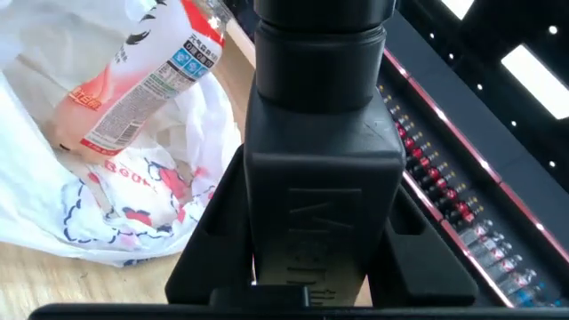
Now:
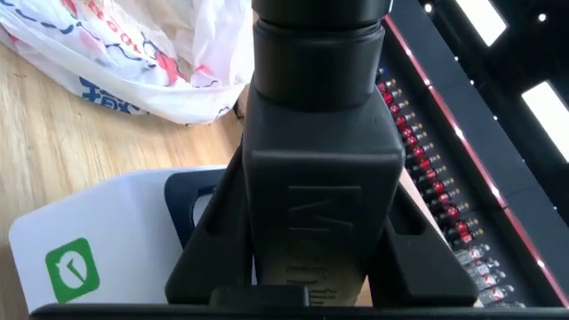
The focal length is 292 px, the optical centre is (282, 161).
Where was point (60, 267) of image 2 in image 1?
out of view
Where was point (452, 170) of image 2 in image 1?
[444, 155]
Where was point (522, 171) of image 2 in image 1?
[510, 143]
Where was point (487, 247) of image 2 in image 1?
[490, 222]
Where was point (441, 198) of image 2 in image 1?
[438, 183]
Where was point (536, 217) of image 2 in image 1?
[531, 185]
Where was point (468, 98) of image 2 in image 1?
[445, 80]
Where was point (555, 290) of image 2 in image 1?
[560, 252]
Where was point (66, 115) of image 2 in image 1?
[116, 287]
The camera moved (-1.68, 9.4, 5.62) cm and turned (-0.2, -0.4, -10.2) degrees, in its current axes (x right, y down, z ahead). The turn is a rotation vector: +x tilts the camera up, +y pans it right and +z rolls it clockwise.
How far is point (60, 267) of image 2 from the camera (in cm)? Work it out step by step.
In image 1: out of view, so can't triangulate
Depth by eye: about 9.5 cm
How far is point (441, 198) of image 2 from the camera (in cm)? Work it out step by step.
In image 1: (438, 183)
Lens distortion: small
Corrected for the turn = (438, 183) rotated by (0.2, 0.4, 10.2) degrees = (434, 210)
Parallax in y = 210 - 198 = 12 px
Pixels from centre = 210 - 161 = 49 px
Depth = (focal length * move down - pixels from centre * move ahead) / parallax = (292 * 9.4 - 49 * 5.62) / 12 = (2744.8 - 275.38) / 12 = 2469.42 / 12 = 205.8 cm
